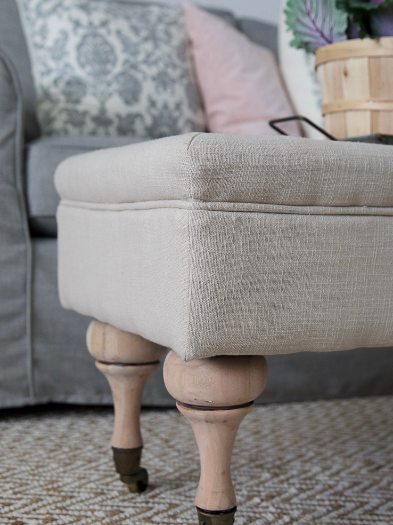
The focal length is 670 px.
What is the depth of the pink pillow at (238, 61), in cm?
165.6
